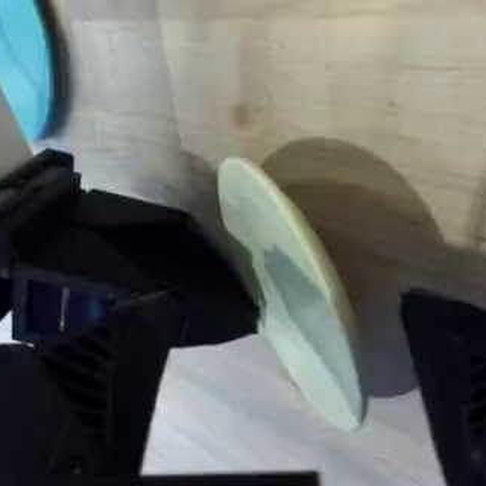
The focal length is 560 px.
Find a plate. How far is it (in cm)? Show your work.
Pixel: (292, 289)
Edge pixels: (252, 163), (343, 429)
Apparent size = √((343 − 252)² + (429 − 163)²) = 281 px
Physical size ≈ 10.5 cm
Distance = focal length × physical size / apparent size = 560 × 10.5 / 281 = 20.9 cm
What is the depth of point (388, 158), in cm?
20.3
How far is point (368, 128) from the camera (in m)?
0.205
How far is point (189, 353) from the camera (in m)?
0.333
